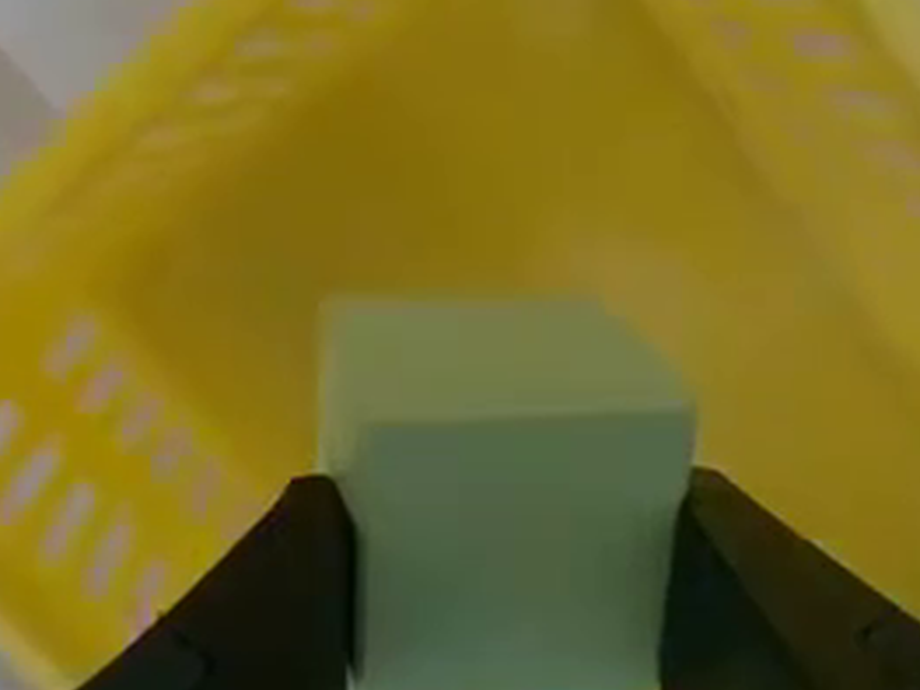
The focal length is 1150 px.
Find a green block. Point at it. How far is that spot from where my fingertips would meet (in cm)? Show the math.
Where the fingertips would meet: pixel (468, 531), depth: about 10.9 cm
Green block: pixel (505, 411), depth: about 9.7 cm
Forward = object depth - fingertip depth = 9.7 - 10.9 = -1.2 cm
Right of the fingertips: about 0.2 cm
Down from the fingertips: about -1.2 cm
Distance = sqrt(forward^2 + right^2 + down^2) = sqrt((-1.2)^2 + 0.2^2 + (-1.2)^2) = 1.7 cm
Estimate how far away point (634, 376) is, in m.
0.104
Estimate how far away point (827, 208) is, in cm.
15.5
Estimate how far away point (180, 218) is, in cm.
16.6
